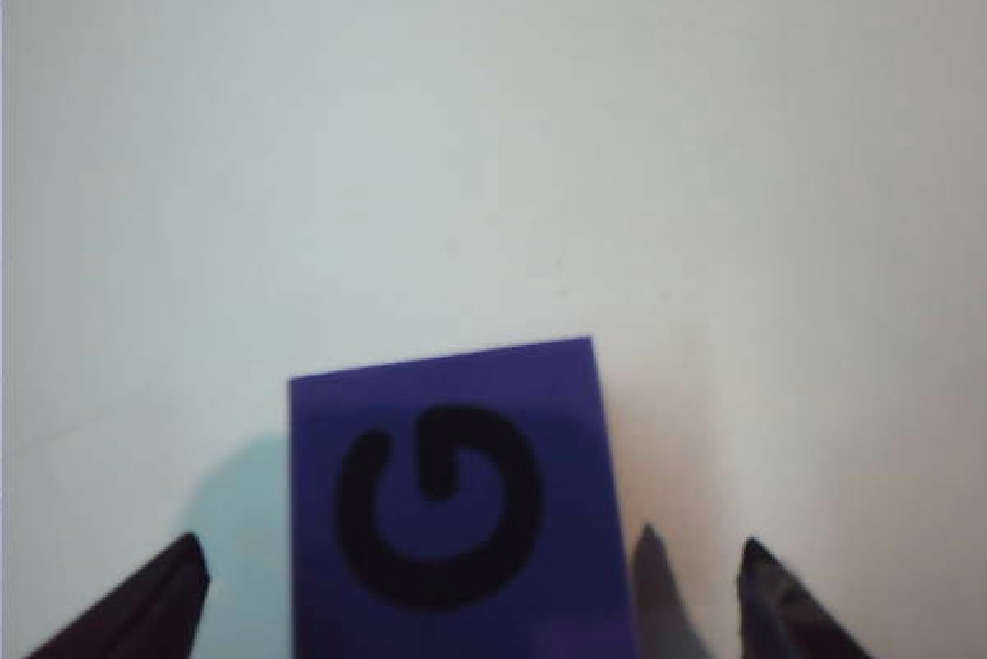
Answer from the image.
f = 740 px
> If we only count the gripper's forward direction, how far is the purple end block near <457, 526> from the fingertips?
1.5 cm
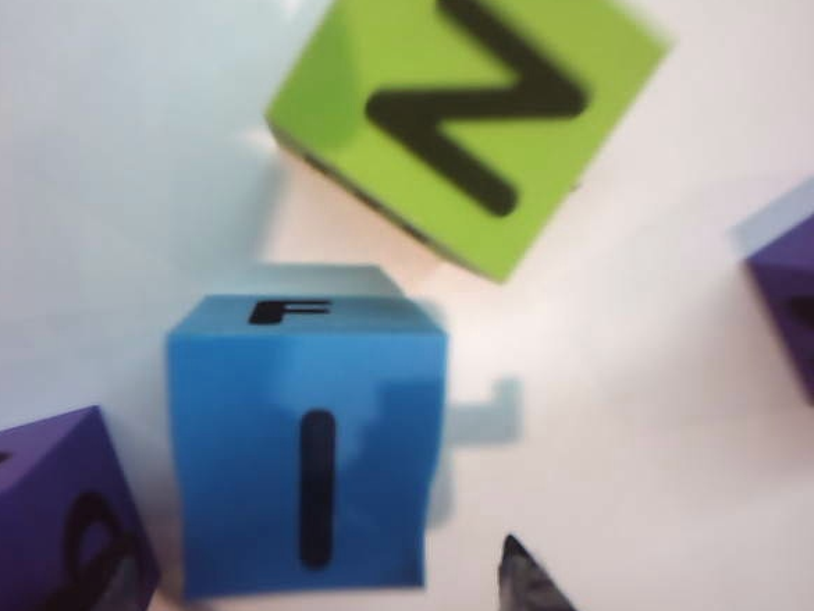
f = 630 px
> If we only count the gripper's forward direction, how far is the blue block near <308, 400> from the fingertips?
2.6 cm
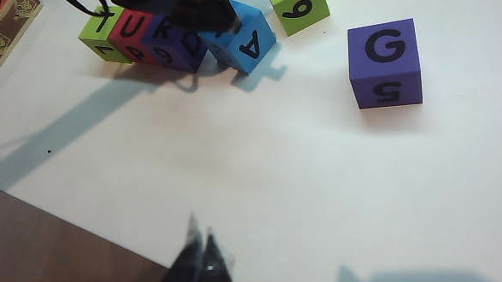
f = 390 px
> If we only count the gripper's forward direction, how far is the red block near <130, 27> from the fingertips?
35.4 cm
